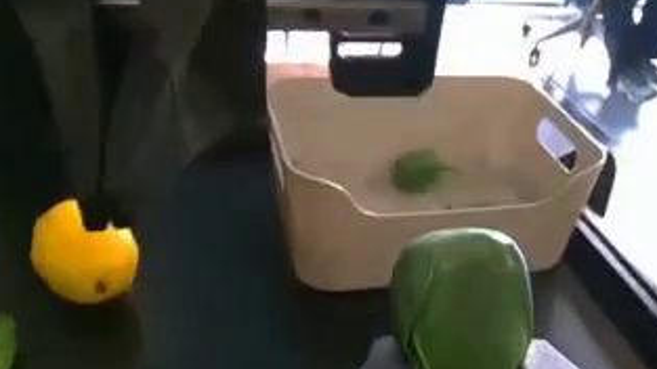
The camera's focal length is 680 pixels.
### Please tell me whether point (515,13) or the tub @ (433,181) is farther from the camera.
Point (515,13)

### Which one's nearer, point (168,137) or point (544,334)?
Point (168,137)

### I need the actual distance from point (523,112) to the tub @ (433,181), not the on-screen one. Measure in m.
0.083 m

### So how far away from us is point (204,210) in this picture? Measure in m.
0.473 m

